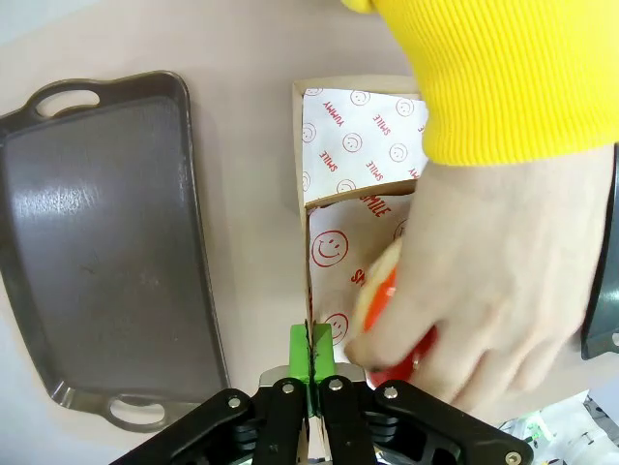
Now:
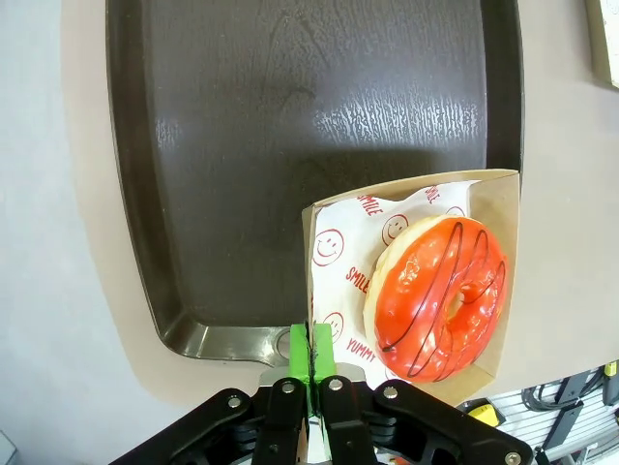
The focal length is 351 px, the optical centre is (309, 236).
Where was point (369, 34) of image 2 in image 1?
[114, 230]
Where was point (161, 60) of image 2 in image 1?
[20, 241]
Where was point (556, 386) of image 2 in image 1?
hidden
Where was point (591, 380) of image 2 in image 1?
hidden
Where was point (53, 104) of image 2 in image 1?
out of view
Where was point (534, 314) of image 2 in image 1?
hidden
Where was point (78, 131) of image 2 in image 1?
out of view
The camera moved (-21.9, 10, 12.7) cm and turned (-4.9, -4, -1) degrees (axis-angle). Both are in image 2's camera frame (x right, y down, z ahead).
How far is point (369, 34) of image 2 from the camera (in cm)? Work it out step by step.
Match in image 1: (114, 230)
Lens distortion: too large to triangulate
Depth by eye ≈ 20.9 cm
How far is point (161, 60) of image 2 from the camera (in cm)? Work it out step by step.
Match in image 1: (20, 241)
Lens distortion: too large to triangulate
Depth by eye ≈ 21.8 cm
